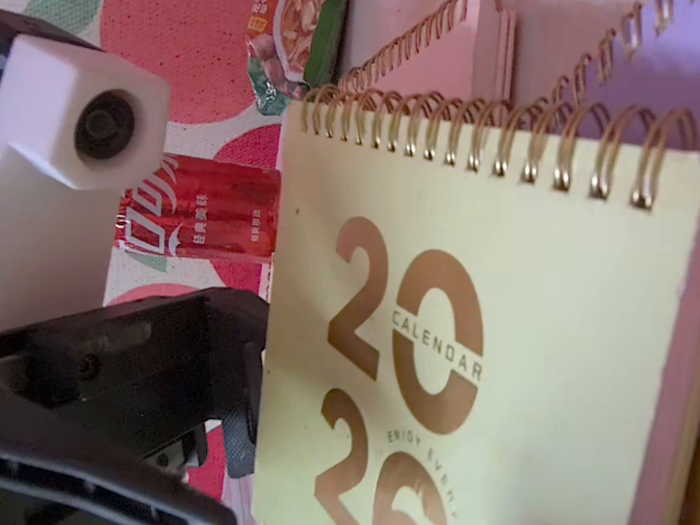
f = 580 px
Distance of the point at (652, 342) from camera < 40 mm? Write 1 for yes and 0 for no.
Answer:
0
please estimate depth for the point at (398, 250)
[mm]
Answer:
It's 125 mm away.
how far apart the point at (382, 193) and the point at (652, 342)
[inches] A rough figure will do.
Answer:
Approximately 3 in.
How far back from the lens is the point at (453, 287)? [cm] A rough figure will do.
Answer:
About 11 cm from the camera.
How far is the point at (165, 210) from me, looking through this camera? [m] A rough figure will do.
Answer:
Roughly 0.43 m.
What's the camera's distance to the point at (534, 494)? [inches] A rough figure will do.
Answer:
I'd estimate 3 in.
